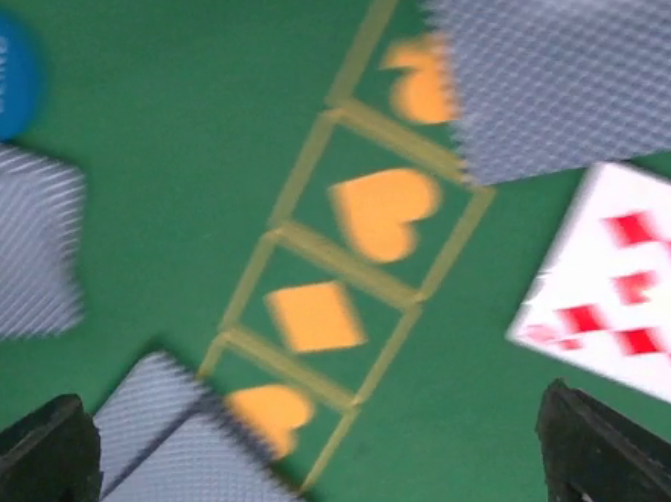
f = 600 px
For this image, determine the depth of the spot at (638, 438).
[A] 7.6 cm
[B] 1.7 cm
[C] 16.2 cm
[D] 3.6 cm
A
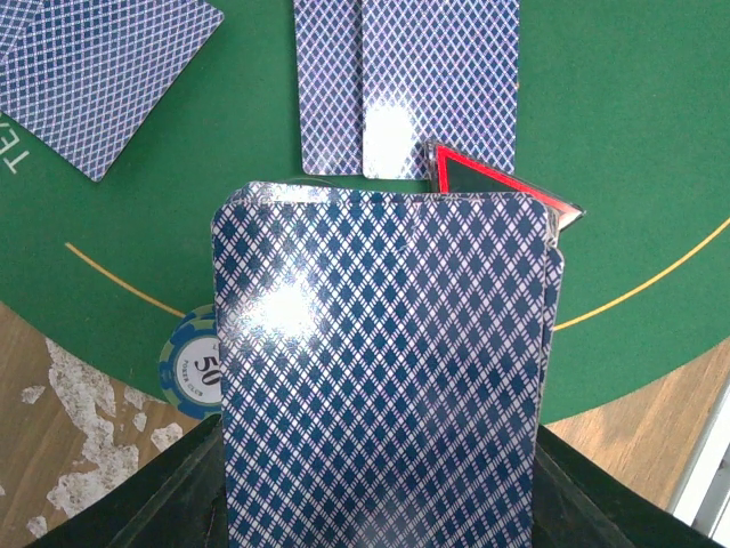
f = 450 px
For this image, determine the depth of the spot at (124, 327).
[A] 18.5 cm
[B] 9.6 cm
A
